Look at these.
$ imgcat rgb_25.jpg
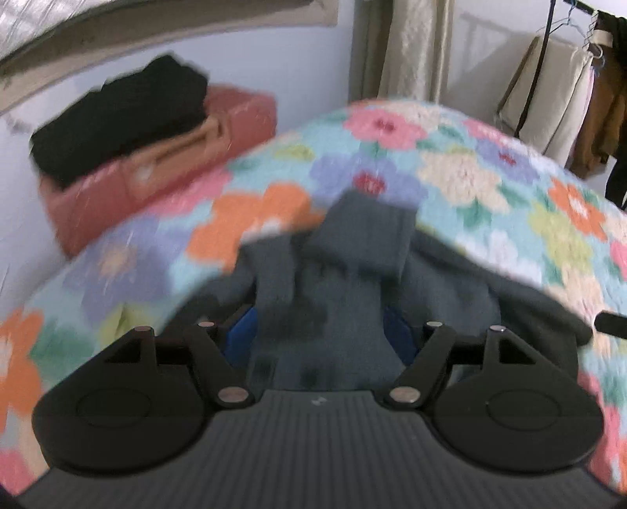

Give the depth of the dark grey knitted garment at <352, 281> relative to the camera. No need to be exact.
10 inches

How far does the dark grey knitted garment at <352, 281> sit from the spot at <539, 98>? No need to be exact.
40 inches

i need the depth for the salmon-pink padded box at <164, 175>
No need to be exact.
15 inches

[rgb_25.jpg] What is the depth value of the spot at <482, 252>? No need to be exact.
12 inches

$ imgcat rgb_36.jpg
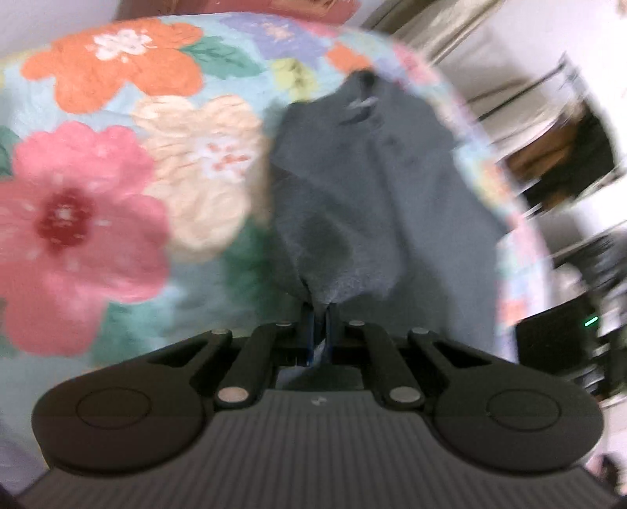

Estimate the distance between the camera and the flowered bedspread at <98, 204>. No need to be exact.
7 inches

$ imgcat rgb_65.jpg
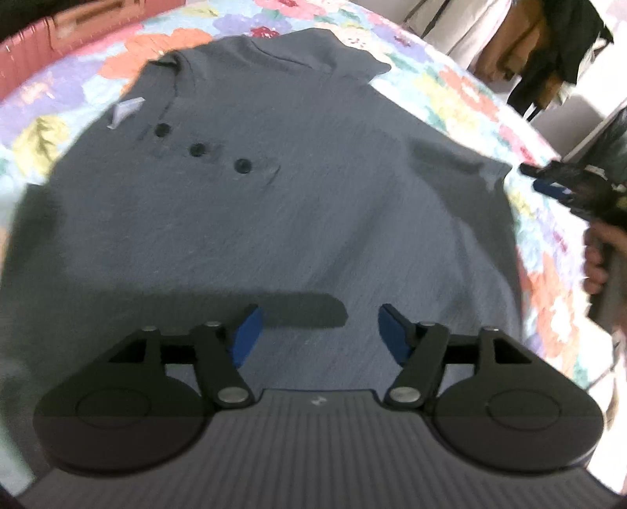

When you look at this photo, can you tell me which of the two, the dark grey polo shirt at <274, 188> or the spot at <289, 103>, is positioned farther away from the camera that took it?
The spot at <289, 103>

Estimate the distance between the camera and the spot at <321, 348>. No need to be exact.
6 inches

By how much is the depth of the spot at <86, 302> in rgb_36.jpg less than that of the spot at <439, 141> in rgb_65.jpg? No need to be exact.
5 inches

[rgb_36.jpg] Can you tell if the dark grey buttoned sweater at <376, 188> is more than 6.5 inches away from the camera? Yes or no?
Yes

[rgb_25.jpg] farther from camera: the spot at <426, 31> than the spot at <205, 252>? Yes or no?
Yes

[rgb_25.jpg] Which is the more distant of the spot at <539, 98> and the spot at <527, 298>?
The spot at <539, 98>

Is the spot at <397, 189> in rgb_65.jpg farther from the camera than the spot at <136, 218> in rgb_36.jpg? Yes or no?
Yes

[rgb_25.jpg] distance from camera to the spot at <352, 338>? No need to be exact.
8 inches

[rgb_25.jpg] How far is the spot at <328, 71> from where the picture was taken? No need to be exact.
43 inches

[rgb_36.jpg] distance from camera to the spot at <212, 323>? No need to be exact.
7 inches

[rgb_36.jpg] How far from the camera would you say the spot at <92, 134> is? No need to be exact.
7 inches

